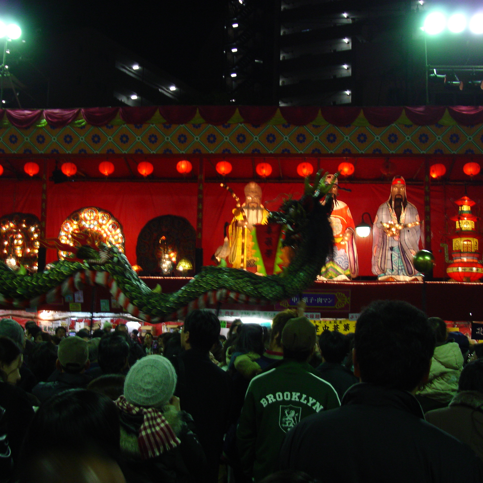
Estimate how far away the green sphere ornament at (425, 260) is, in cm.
735.9
